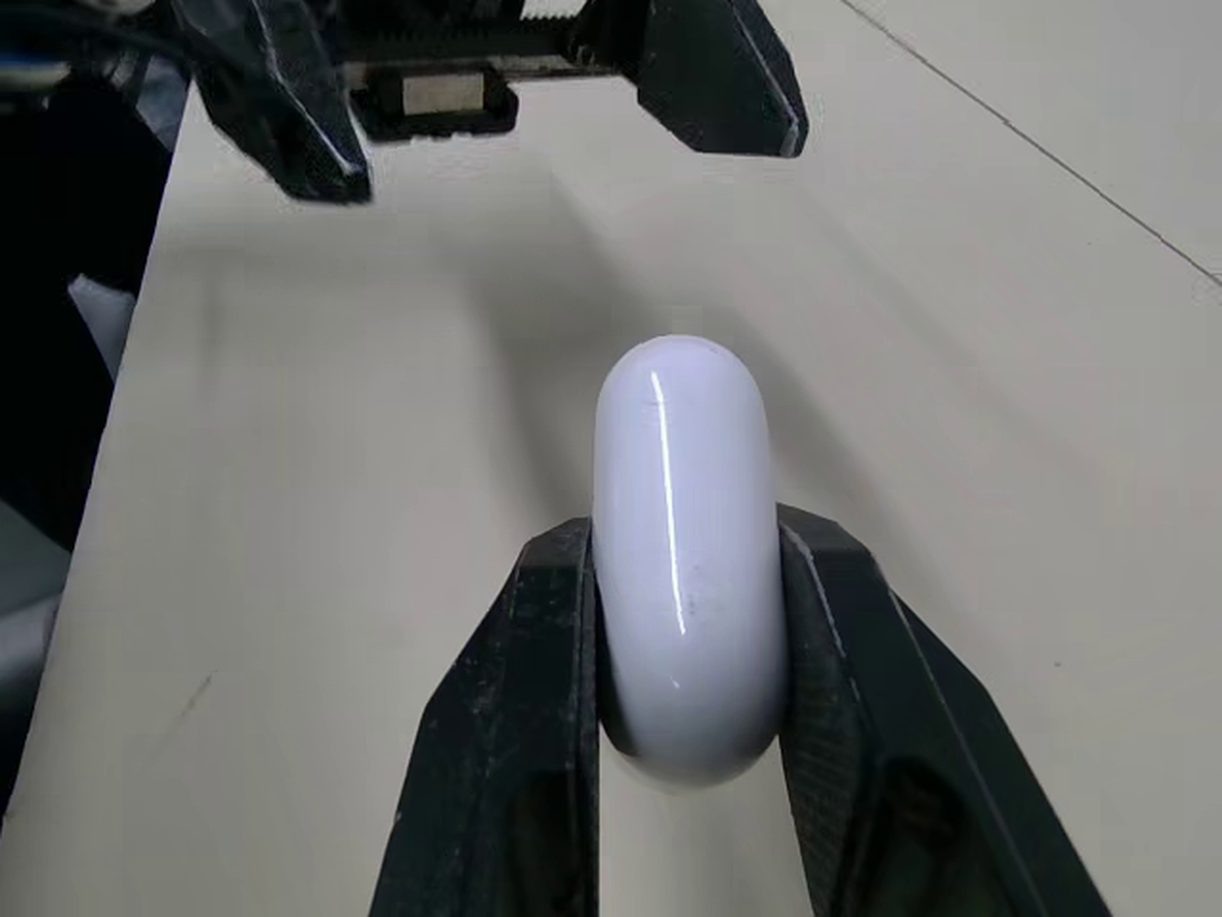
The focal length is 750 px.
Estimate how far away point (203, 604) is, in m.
0.208
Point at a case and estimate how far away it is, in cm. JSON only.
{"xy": [684, 535], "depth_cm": 7.6}
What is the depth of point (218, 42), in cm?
10.9
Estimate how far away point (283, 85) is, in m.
0.104
